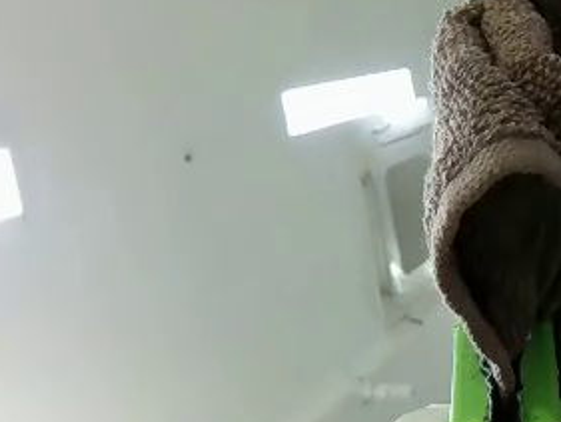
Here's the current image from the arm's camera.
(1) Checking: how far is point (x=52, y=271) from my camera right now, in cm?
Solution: approx. 182.4 cm
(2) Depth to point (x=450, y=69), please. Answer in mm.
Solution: approx. 131 mm
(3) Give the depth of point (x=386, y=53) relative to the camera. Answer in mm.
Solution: approx. 3353 mm
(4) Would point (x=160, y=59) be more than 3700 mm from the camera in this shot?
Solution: no
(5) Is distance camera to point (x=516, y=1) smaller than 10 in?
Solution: yes
